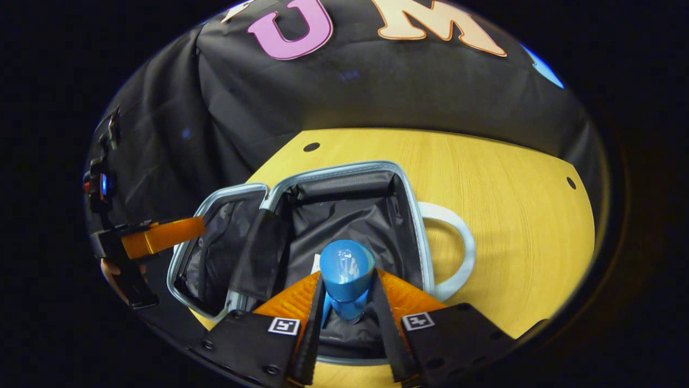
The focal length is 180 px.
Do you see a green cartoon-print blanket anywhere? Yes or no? no
Locate the blue bottle with one point. (346, 278)
